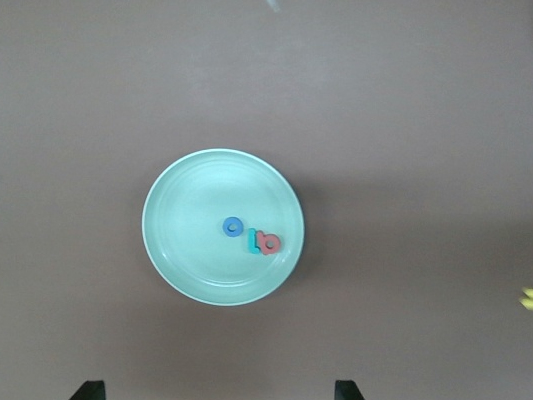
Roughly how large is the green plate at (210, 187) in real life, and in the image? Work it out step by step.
Physical size ≈ 19.6 cm
Edges: (142, 227), (303, 227)
Apparent size = 303 − 142 = 161 px
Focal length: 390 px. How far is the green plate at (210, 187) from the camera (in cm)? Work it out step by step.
Depth = focal length × physical size ÷ apparent size = 390 × 19.6 ÷ 161 = 47.5 cm
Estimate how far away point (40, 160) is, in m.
0.483
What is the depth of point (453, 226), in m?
0.479
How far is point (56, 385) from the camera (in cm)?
58.3
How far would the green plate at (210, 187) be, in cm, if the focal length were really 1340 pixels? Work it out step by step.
Depth = focal length × physical size ÷ apparent size = 1340 × 19.6 ÷ 161 = 163.1 cm
